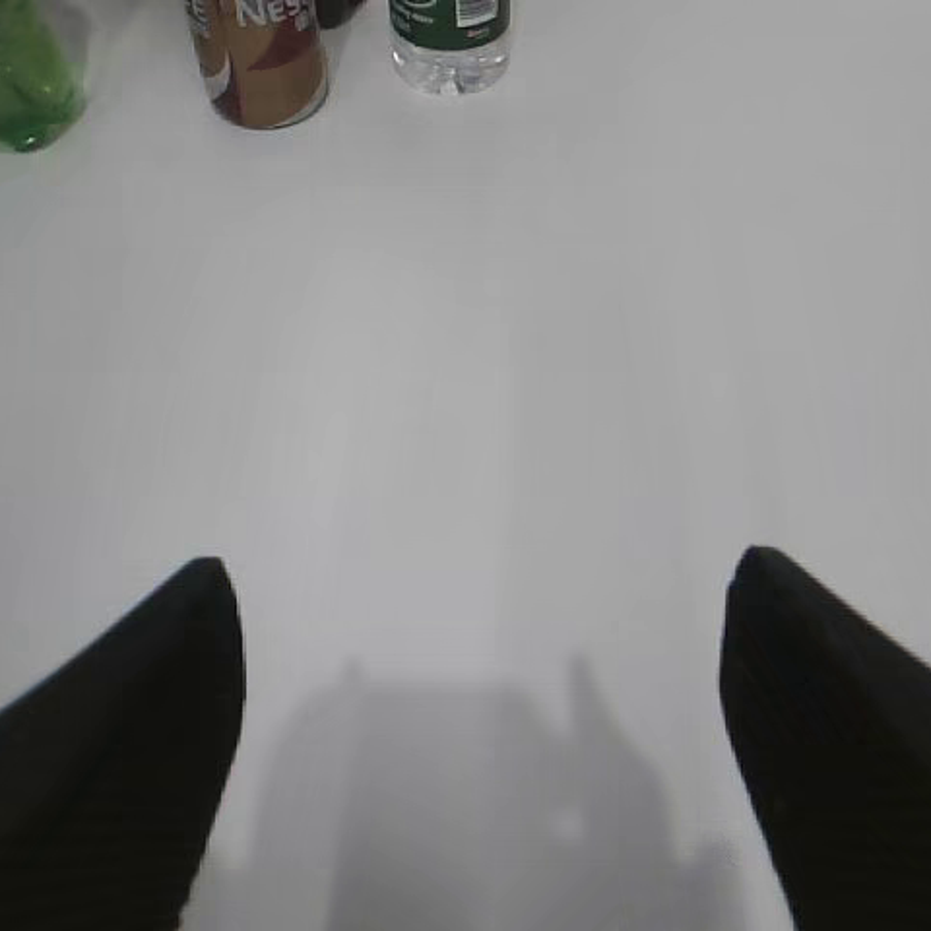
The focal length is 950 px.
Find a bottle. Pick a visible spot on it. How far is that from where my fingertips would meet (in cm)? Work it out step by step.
Where the fingertips would meet: pixel (489, 629), depth: about 12.1 cm
Bottle: pixel (449, 43), depth: about 38.6 cm
Forward = object depth - fingertip depth = 38.6 - 12.1 = 26.5 cm
Right of the fingertips: about -1.9 cm
Down from the fingertips: about -18.1 cm
Total distance = sqrt(forward^2 + right^2 + down^2) = sqrt(26.5^2 + (-1.9)^2 + (-18.1)^2) = 32.1 cm
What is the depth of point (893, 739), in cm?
7.8
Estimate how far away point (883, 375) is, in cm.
32.4
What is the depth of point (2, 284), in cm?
34.9
